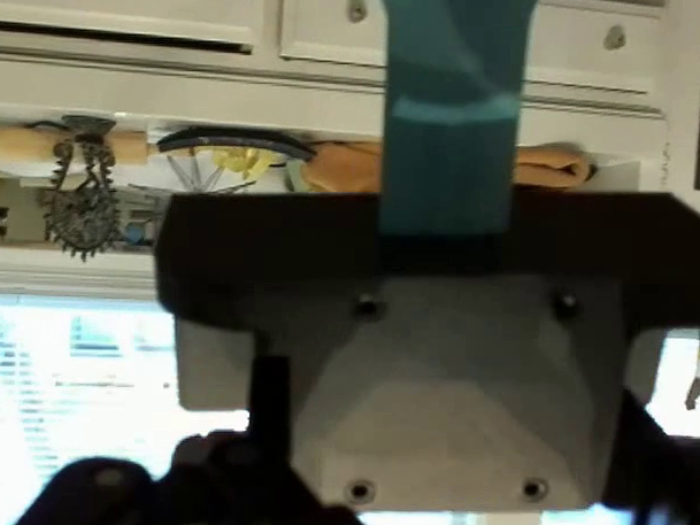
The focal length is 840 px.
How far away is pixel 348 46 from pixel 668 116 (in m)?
0.546

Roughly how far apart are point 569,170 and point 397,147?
4.295 ft

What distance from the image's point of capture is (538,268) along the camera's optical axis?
137mm

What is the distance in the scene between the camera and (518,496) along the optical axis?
0.483 feet

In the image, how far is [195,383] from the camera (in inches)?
5.96

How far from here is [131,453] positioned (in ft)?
5.414

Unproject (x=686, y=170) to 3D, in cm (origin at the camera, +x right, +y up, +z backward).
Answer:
(54.5, 14.8, -144.9)

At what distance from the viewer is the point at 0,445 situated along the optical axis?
1577mm

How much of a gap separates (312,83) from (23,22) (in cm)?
42.1

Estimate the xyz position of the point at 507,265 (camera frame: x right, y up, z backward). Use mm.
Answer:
(25, -1, -138)

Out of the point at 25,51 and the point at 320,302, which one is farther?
the point at 25,51

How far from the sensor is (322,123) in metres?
1.300

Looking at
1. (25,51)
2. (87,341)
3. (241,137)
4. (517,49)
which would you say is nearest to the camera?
(517,49)

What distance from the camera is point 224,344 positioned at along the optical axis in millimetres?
146

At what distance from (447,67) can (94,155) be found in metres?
1.263

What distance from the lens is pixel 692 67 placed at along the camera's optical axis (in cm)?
144.0

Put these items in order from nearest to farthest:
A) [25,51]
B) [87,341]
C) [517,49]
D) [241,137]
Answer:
[517,49] < [25,51] < [241,137] < [87,341]

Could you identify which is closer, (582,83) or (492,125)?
(492,125)

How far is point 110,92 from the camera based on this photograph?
3.991 ft

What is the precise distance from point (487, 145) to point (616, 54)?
53.55 inches

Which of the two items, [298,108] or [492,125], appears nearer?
[492,125]

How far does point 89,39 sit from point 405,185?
116.8 centimetres

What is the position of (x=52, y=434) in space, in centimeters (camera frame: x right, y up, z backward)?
(-58.9, -34.1, -160.6)
